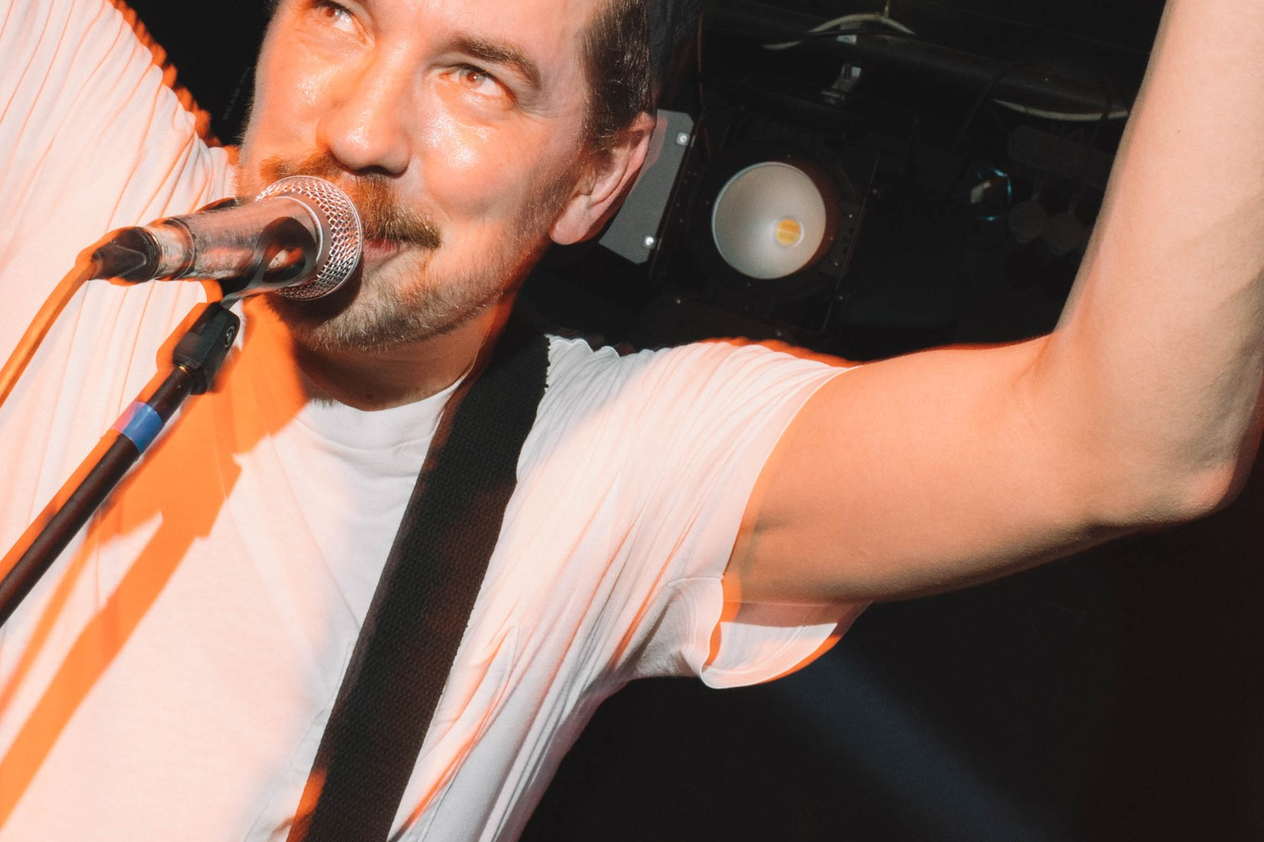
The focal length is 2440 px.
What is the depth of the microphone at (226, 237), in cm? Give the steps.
Opposite edges: (98, 243), (361, 265)
Physical span across the view ≈ 10.2 cm
Apparent span = √((361 - 98)² + (265 - 243)²) = 264 px
Depth = focal length · physical span / apparent span = 2440 · 10.2 / 264 = 94.3 cm
